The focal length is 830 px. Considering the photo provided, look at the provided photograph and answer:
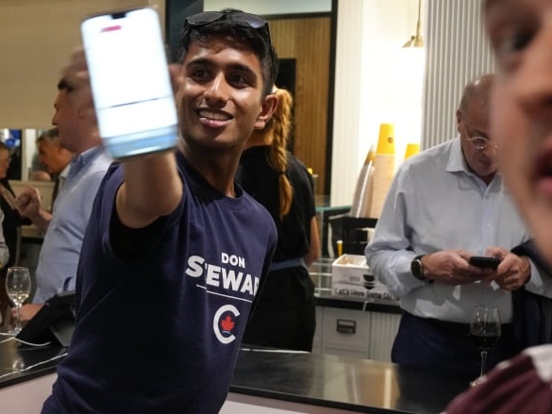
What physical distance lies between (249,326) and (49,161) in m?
4.04

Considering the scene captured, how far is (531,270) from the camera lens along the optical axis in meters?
2.40

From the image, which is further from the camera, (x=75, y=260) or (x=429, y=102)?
(x=429, y=102)

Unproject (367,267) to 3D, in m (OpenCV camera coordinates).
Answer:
(0.39, 0.26, 3.56)

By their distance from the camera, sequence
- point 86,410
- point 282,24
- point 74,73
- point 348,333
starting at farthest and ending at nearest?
point 282,24 → point 348,333 → point 86,410 → point 74,73

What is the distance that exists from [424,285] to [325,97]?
3915 mm

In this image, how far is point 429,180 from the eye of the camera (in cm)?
260

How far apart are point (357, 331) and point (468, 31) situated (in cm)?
134

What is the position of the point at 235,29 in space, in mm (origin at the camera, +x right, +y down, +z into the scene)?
(-70, -307, 1429)

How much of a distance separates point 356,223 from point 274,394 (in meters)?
1.93

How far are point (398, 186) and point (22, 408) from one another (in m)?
1.32

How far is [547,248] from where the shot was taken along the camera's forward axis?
379 mm

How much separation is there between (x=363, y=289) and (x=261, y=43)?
2.23 meters

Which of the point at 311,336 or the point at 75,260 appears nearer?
the point at 75,260

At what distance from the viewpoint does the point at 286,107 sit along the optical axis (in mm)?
3229

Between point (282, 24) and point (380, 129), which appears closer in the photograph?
point (380, 129)

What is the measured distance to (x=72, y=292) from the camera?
7.86ft

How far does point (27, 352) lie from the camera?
251cm

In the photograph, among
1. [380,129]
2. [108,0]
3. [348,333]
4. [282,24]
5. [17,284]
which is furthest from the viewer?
[108,0]

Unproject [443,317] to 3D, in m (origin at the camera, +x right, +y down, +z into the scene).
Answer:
(0.50, 0.33, 2.49)

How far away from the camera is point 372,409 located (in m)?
2.07

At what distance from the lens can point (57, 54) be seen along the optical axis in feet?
26.0

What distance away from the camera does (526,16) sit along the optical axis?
0.43 metres
